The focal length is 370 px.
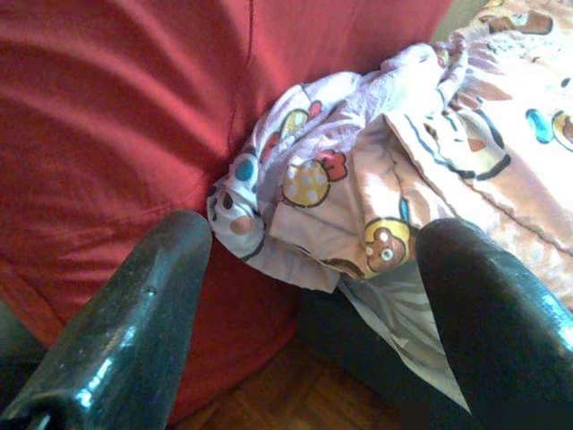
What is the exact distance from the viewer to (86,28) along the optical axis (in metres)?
0.23

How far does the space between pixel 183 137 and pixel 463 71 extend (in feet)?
1.85

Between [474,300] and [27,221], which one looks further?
[27,221]

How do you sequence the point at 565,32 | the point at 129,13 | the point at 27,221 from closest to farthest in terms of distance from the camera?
the point at 129,13 → the point at 27,221 → the point at 565,32

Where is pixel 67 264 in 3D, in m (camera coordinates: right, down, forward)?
(-0.217, 0.048, 0.360)

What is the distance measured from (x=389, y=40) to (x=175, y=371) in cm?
68.9

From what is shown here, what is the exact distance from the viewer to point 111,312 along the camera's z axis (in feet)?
0.20

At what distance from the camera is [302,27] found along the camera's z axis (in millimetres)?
432

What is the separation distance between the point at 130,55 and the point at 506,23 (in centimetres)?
97.5

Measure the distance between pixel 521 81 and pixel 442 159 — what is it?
39.6cm

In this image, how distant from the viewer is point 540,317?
0.06 metres

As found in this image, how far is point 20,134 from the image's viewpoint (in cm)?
25.1

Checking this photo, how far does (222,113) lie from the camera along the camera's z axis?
1.363 feet

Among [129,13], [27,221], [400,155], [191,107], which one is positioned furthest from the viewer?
[400,155]

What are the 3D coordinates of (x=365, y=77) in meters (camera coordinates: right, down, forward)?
(0.139, -0.240, 0.617)

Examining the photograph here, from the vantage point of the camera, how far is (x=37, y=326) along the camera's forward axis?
1.375 feet

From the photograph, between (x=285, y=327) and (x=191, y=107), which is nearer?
(x=191, y=107)

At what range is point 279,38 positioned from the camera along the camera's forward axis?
1.326 ft

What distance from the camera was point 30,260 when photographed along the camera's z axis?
33.7 centimetres

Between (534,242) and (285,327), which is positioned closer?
(534,242)

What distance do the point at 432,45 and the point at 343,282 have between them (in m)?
0.60

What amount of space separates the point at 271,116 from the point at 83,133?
10.06 inches

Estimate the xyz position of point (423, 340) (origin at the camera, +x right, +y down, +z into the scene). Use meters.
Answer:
(0.187, 0.167, 0.482)
